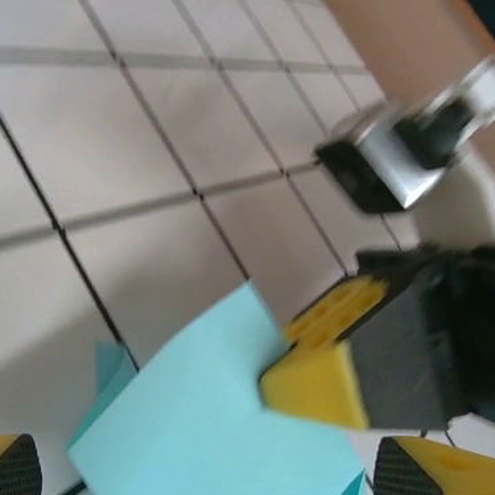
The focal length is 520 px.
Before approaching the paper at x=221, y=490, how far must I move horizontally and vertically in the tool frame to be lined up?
6 millimetres right; 82 millimetres down

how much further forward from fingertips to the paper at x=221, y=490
about 64 millimetres

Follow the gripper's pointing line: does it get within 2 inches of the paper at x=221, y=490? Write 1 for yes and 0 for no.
0

